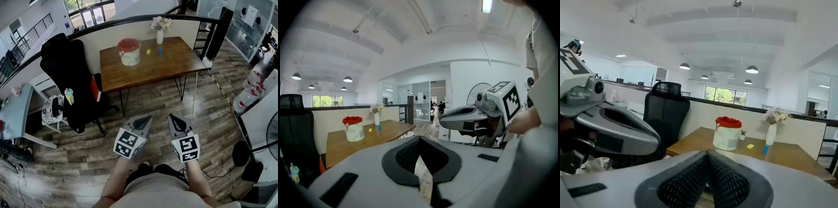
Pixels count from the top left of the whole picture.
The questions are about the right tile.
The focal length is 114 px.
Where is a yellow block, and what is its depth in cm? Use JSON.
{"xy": [750, 146], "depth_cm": 78.4}
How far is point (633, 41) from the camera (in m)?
3.87
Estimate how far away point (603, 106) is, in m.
0.13
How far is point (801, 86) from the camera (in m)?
2.90
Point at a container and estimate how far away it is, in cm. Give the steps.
Location: (727, 134)
Edges: (714, 132), (741, 135)
Apparent size = √((741 − 714)² + (135 − 132)²) = 27 px
Actual size ≈ 18.3 cm
Depth = focal length × actual size / apparent size = 114 × 18.3 / 27 = 77.3 cm
